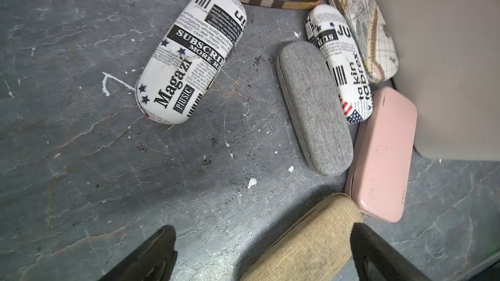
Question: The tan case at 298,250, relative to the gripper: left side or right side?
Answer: right

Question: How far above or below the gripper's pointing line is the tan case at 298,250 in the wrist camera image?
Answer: down: 96 mm

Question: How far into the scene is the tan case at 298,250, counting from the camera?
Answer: 188 mm

